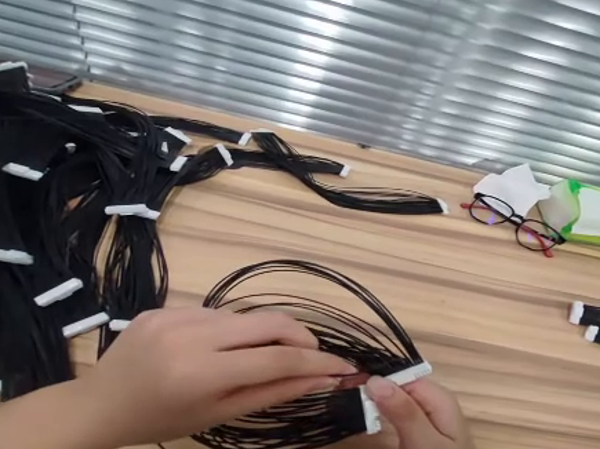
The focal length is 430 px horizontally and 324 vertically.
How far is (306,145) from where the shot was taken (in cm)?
56.1

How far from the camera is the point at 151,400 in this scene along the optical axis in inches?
7.08

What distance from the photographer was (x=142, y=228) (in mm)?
402

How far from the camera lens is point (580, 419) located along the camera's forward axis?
32.2 centimetres

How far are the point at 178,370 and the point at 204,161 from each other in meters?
0.350

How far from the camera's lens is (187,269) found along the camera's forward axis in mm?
386

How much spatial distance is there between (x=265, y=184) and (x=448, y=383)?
0.327 metres

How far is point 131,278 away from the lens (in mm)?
363

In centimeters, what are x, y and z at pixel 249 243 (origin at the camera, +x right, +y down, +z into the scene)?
(-4.7, 2.5, 42.5)

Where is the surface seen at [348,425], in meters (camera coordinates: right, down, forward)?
(0.025, 0.139, 0.213)

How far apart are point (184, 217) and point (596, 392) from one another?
43.8 centimetres

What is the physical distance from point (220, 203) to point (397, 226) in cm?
19.3

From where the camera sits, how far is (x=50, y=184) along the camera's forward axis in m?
0.401

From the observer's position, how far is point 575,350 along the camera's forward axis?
0.380 metres

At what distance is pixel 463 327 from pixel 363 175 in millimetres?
270

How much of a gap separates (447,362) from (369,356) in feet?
0.536

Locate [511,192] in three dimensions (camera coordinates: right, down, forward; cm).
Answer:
(26.9, -5.5, 53.4)

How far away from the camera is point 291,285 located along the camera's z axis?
0.249m
